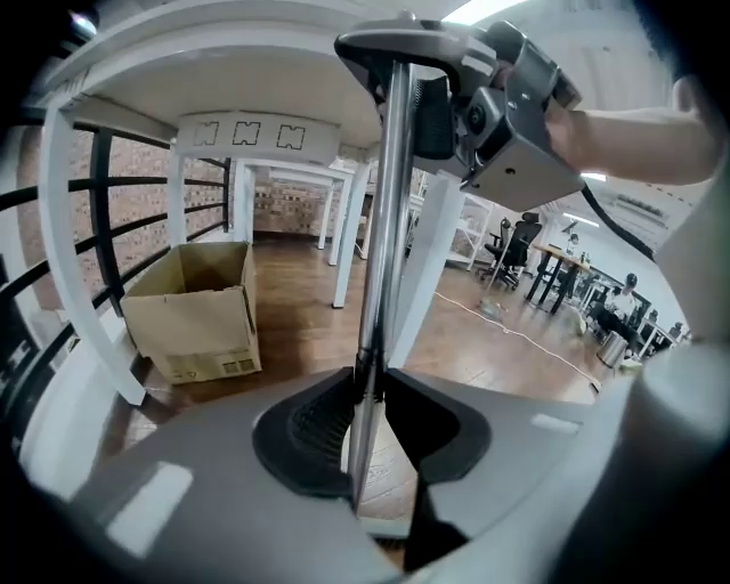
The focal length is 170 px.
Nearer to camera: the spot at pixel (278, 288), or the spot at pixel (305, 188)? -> The spot at pixel (278, 288).
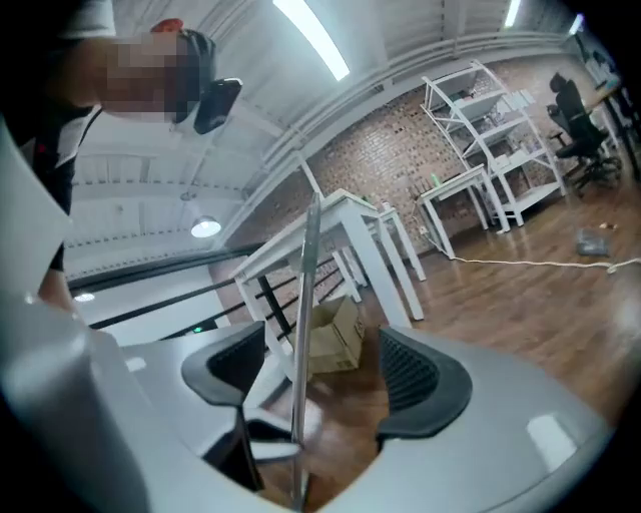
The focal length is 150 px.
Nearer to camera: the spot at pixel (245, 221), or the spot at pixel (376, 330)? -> The spot at pixel (376, 330).
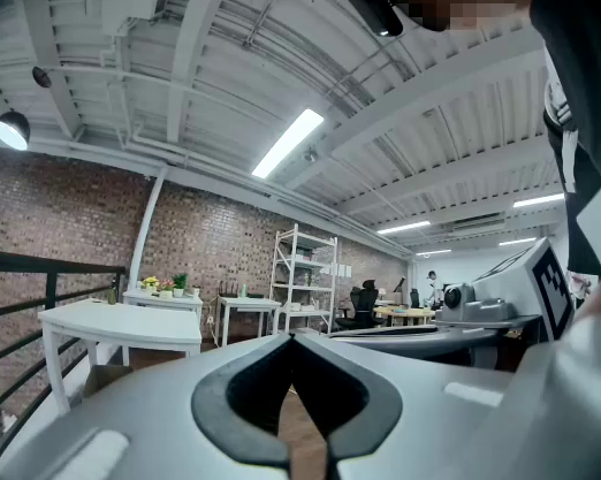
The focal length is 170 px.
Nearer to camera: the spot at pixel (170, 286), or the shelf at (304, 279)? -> The spot at pixel (170, 286).
